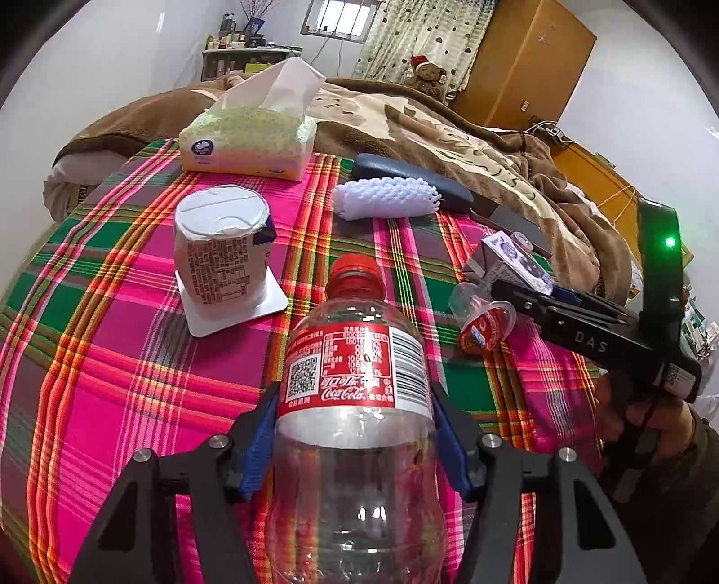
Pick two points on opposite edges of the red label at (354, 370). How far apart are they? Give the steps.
Actual size: about 5.2 cm
Edge pixels: (284, 370), (425, 370)
Apparent size = 425 - 284 = 141 px
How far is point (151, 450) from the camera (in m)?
0.062
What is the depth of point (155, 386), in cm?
10.8
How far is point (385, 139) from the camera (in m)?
0.455
